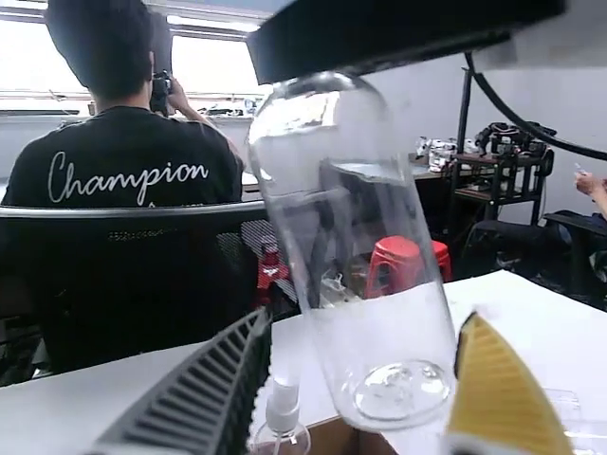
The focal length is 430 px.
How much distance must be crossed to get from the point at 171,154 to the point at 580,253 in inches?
58.82

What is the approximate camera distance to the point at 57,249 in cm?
54.2

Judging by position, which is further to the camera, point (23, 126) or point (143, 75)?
point (23, 126)

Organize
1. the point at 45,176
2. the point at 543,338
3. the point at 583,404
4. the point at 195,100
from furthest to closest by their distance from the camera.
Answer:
the point at 195,100 → the point at 45,176 → the point at 543,338 → the point at 583,404

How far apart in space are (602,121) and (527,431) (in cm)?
281.8

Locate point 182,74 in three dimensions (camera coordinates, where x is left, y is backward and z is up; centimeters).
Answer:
(63.0, -221.1, 79.3)

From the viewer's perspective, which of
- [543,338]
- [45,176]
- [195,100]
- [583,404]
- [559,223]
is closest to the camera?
[583,404]

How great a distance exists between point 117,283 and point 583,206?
2640 mm

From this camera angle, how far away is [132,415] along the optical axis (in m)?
0.08

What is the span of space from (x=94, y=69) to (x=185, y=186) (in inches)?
10.80

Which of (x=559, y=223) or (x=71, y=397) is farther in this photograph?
(x=559, y=223)

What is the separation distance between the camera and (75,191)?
0.84 m

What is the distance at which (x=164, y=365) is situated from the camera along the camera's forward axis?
52.0 centimetres

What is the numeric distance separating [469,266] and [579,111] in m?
1.25

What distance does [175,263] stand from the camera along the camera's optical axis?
0.60m

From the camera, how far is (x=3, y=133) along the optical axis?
175.3 cm

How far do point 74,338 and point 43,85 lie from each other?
1.83 meters

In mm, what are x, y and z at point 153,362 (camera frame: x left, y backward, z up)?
(186, -526, -165)

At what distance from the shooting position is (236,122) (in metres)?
2.12

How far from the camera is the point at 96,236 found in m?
0.53

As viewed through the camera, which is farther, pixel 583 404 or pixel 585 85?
pixel 585 85

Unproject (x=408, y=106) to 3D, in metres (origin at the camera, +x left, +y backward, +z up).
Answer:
(-0.620, -2.558, 0.726)

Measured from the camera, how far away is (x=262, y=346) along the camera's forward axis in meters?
0.12
